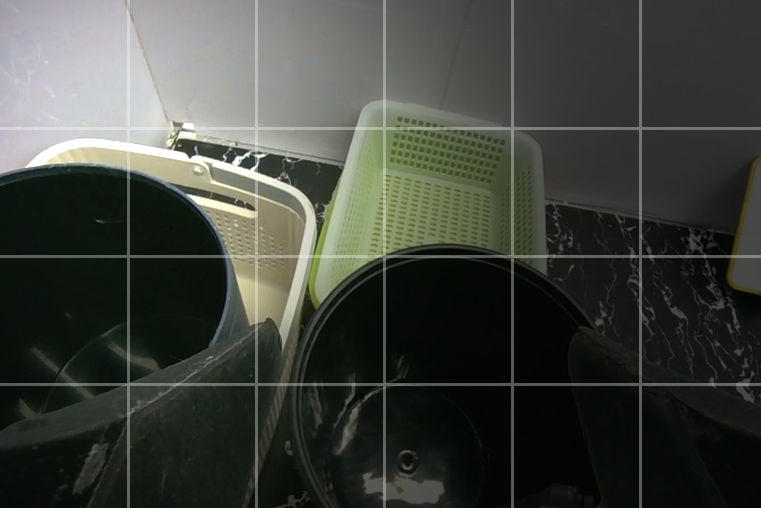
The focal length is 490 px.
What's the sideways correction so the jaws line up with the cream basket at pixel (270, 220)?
left 16.9 cm
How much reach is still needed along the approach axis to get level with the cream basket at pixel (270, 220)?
29.6 cm
